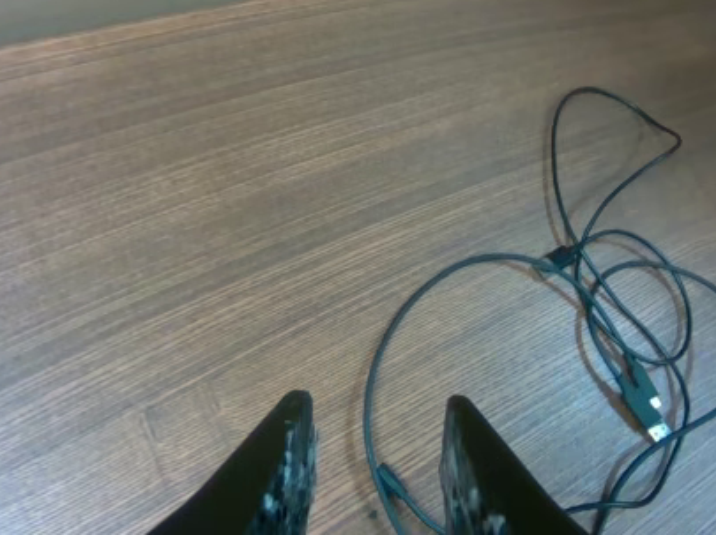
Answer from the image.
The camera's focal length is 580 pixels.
Q1. In this image, how far are the gripper's fingertips from the knot at 561,260?
A1. 35.6 cm

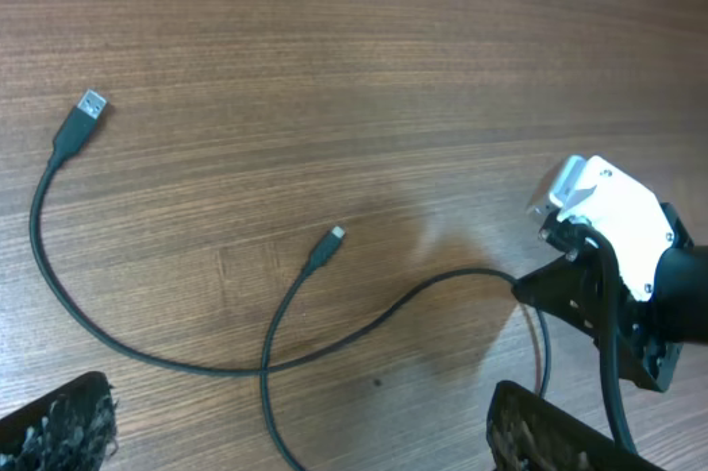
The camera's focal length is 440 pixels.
Q2. In this image, how far are the gripper's fingertips from the USB plug at 91,108?
A2. 23.4 cm

